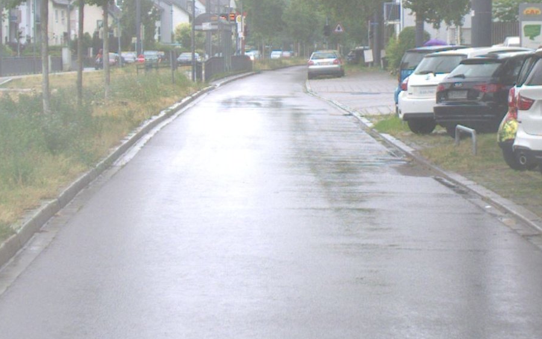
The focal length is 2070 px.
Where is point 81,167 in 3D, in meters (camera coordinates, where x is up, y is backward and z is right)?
(0.02, -22.42, -2.05)

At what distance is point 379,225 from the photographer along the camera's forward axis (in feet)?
59.2

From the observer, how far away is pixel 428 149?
3218cm

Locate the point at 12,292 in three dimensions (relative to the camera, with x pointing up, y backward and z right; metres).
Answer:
(-0.76, -12.86, -1.61)

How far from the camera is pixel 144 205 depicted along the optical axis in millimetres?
20242

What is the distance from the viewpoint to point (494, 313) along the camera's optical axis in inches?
489

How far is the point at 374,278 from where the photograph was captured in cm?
1413

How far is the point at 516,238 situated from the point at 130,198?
5047 mm

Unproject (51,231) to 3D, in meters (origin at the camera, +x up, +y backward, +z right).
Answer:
(-0.50, -16.80, -1.78)

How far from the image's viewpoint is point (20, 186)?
19336mm

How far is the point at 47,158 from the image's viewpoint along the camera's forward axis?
22852 millimetres

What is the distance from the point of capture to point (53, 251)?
49.9 feet

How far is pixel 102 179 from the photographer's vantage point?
2266 centimetres
